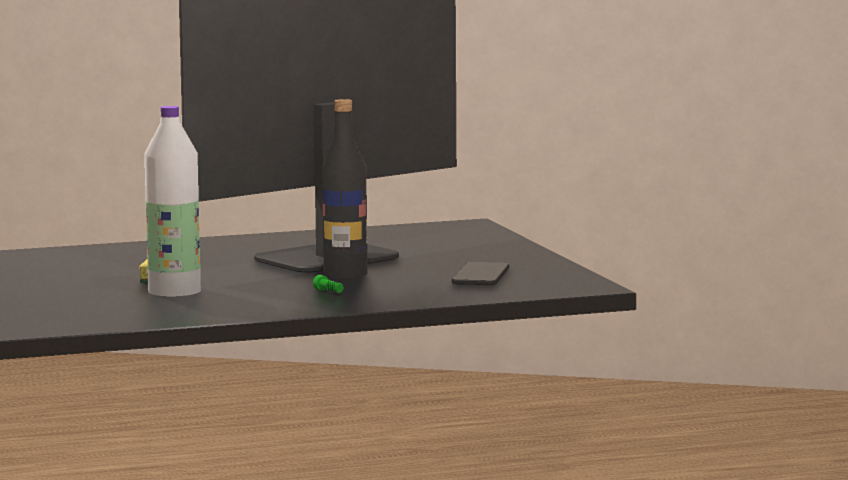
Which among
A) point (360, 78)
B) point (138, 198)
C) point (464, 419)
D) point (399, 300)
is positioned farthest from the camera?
point (138, 198)

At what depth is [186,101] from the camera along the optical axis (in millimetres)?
4450

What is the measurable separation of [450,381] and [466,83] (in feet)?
2.56

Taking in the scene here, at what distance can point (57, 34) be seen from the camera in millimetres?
7126

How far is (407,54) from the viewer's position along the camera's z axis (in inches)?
186.31

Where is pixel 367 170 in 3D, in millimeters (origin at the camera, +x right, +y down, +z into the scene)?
(-101, -124, 4712)

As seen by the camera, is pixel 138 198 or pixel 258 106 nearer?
pixel 258 106

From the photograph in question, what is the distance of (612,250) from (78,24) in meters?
1.57

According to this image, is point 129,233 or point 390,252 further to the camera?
point 129,233

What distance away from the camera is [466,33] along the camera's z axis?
683.6cm

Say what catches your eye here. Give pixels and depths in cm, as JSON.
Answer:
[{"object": "bolt", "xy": [326, 284], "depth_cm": 438.8}, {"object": "bottle", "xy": [172, 209], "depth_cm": 435.1}]

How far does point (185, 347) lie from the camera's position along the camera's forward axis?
7.20 metres

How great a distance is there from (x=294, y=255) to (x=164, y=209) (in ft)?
1.25

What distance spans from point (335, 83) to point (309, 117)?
3.14 inches

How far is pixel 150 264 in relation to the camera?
438.8 centimetres

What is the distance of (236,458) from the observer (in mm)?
6160

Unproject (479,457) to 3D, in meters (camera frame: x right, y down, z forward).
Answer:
(0.130, 0.508, 6.150)

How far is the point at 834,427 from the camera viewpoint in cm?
639.1
